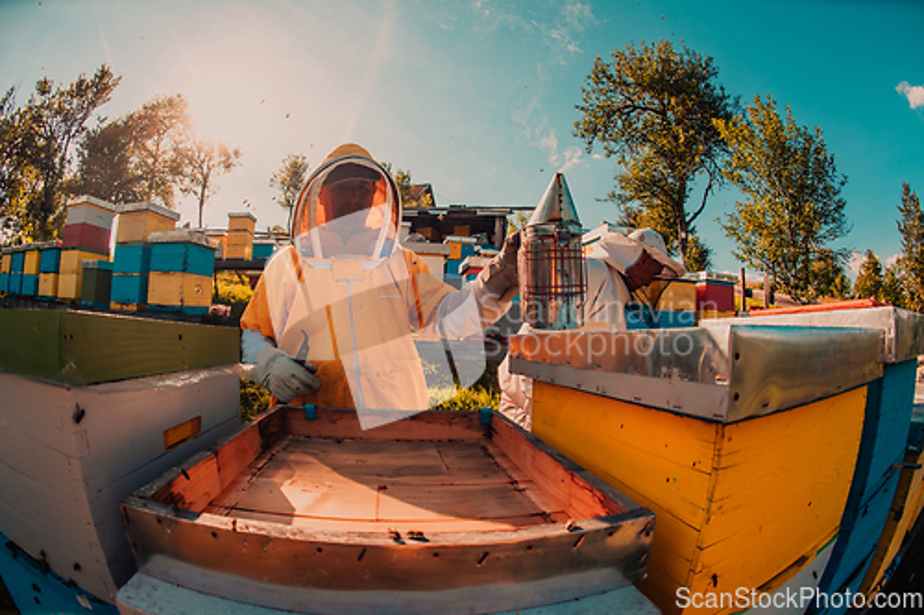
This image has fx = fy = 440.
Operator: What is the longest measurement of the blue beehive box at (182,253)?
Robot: about 0.44 m
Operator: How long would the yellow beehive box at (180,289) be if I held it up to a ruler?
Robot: about 0.45 m
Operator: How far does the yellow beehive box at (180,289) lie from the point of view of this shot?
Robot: about 3.13 m
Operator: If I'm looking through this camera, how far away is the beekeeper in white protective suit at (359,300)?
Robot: about 1.42 m
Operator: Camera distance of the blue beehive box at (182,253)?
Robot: about 3.13 m
